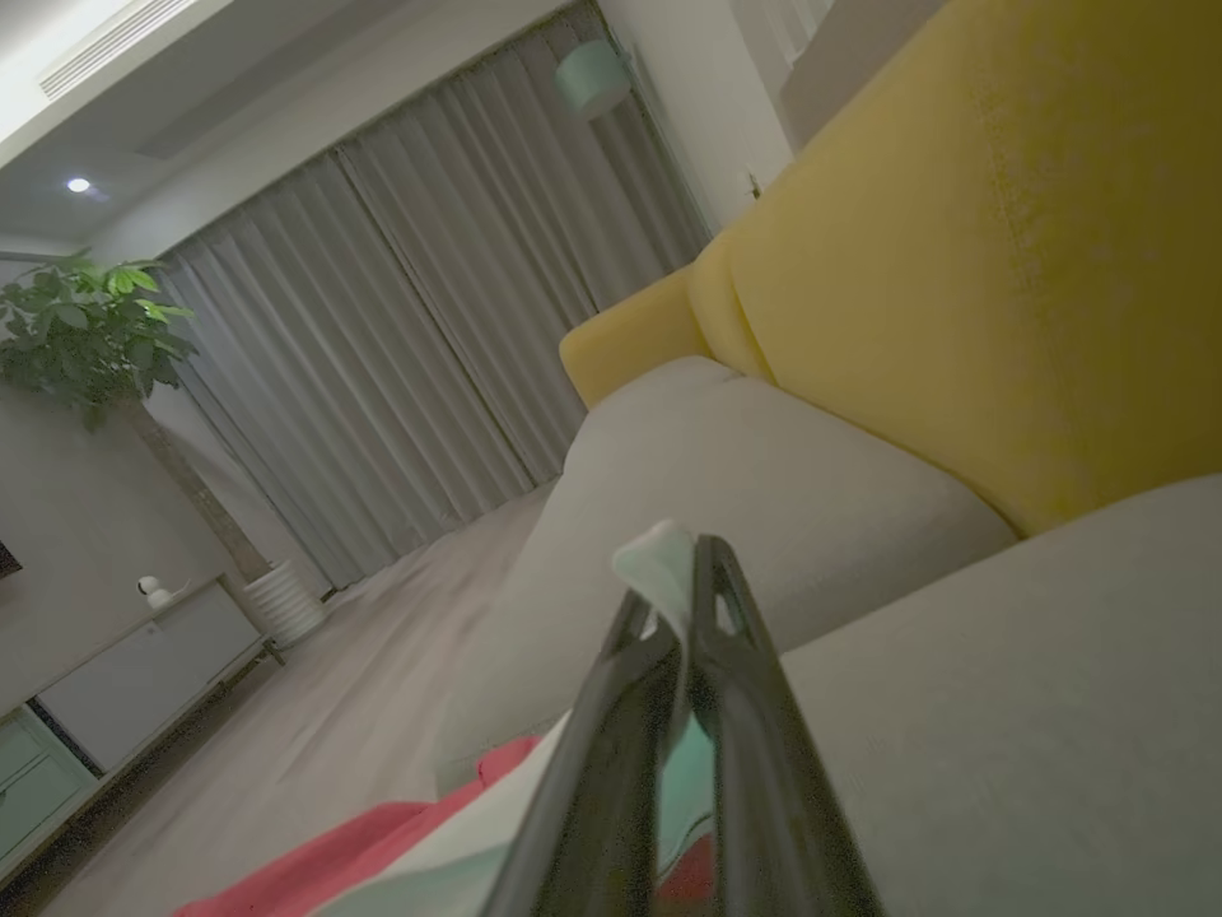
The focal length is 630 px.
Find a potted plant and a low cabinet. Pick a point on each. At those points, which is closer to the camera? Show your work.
Potted plant: pixel (84, 331), depth ≈ 252.6 cm
Low cabinet: pixel (60, 713), depth ≈ 183.4 cm
Compare the depths: 183.4 < 252.6
Answer: low cabinet
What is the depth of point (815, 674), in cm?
33.4
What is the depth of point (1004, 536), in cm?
51.8
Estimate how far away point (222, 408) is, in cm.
351.8
